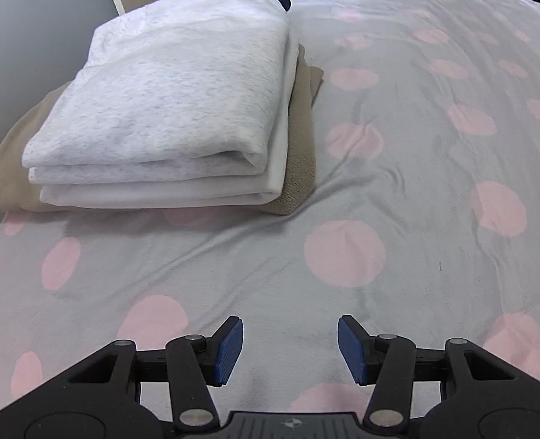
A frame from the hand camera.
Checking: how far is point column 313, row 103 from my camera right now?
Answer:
approx. 0.396 meters
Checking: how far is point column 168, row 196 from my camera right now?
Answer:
approx. 0.270 meters
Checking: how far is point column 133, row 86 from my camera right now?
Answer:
approx. 0.234 meters
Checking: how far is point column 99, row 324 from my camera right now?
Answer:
approx. 0.268 meters
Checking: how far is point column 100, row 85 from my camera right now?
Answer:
approx. 0.244 meters
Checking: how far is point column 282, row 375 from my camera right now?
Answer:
approx. 0.220 meters
